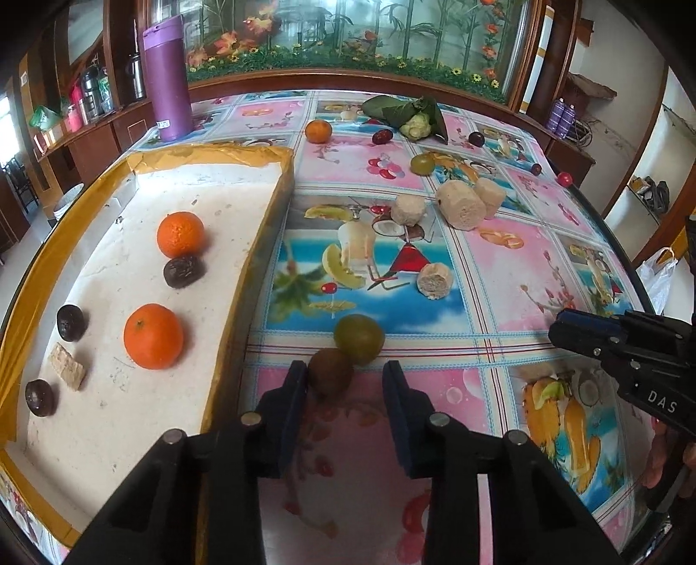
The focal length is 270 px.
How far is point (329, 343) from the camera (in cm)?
14.0
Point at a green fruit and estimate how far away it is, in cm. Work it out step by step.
Location: (359, 340)
Opposite edges: (340, 318), (377, 355)
Size in pixels = sqrt((377 - 340)^2 + (355 - 318)^2) = 52 px
Actual size ≈ 2.6 cm
Distance = focal length * actual size / size in pixels = 270 * 2.6 / 52 = 13.5 cm
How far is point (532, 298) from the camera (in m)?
0.171
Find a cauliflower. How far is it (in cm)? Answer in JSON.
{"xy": [416, 120], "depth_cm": 28.9}
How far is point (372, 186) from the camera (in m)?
0.227
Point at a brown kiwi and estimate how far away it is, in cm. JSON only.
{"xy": [330, 373], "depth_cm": 11.5}
